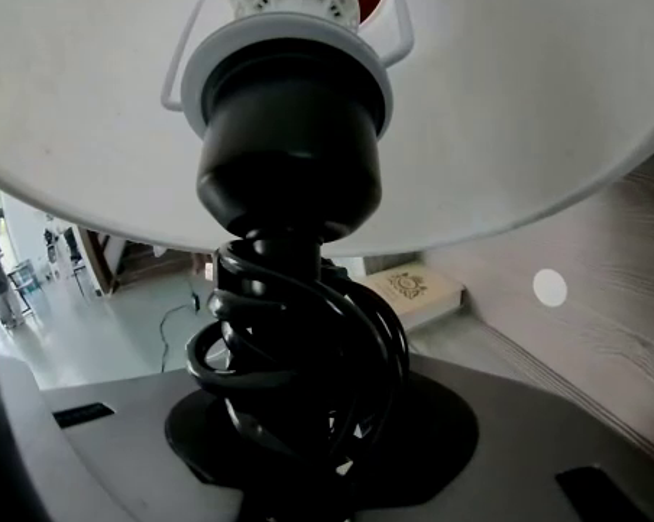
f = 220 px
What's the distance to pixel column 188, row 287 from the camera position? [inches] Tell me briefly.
Maybe 77.4 in.

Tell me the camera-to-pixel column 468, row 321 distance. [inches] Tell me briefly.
Maybe 13.8 in.

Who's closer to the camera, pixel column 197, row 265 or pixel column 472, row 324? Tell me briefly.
Pixel column 472, row 324 is nearer.

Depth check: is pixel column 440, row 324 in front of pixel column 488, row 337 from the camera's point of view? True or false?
False.

